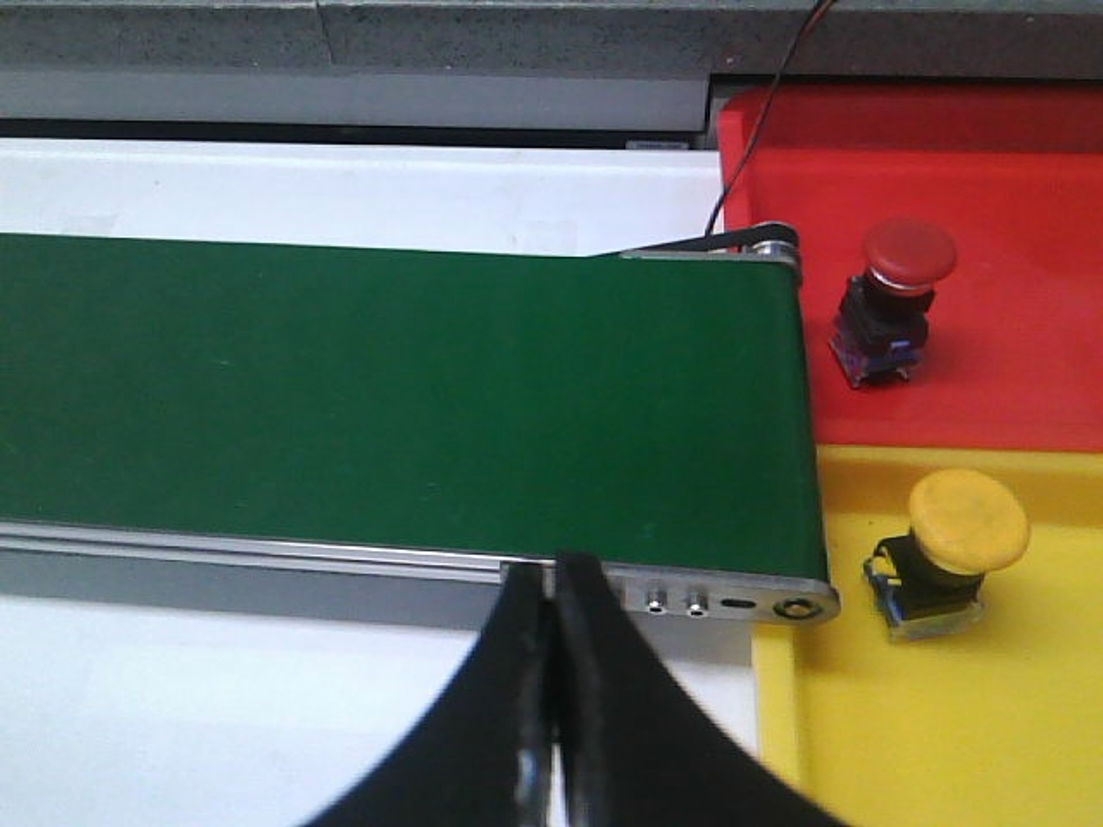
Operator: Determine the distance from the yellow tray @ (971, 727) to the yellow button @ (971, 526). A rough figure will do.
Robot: Looks like 3 inches.
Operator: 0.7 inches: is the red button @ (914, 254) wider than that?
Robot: Yes
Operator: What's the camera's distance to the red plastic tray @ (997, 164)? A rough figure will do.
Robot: Roughly 20 inches.
